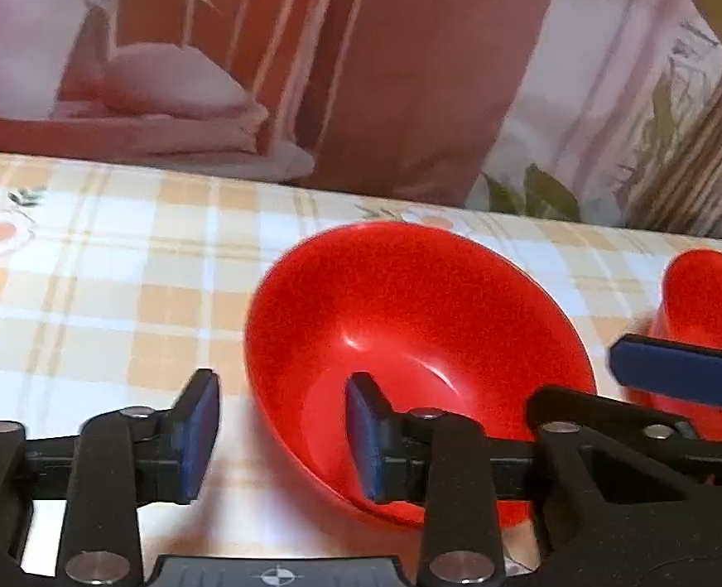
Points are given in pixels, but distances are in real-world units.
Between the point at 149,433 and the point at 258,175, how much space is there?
302mm

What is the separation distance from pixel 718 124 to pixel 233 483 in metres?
0.380

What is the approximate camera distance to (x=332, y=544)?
18.4 centimetres

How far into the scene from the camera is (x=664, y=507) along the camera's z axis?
0.071 metres

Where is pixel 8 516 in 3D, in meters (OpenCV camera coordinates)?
(-0.046, 0.031, 0.070)

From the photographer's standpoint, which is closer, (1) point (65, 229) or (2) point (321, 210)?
(1) point (65, 229)

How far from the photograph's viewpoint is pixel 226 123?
13.78 inches

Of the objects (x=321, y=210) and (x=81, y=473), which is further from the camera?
(x=321, y=210)

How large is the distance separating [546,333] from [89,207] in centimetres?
19.6

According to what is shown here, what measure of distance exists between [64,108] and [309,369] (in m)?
0.229

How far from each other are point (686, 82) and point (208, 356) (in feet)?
1.100

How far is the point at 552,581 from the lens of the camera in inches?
2.36

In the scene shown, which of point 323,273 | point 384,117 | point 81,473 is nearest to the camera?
point 81,473

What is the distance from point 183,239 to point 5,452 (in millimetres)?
182

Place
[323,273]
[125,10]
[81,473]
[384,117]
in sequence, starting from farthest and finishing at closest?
[384,117] > [125,10] > [323,273] > [81,473]

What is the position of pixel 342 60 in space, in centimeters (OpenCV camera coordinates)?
(-0.8, -12.9, 32.6)

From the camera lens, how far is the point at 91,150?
13.35 inches

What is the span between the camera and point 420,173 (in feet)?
1.287

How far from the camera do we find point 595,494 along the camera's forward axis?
0.250 feet

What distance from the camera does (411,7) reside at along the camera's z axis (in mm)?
302

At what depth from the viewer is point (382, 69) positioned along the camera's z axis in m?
0.333

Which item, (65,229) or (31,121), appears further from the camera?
(31,121)

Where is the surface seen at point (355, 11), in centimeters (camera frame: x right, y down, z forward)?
(0.0, -14.8, 30.2)
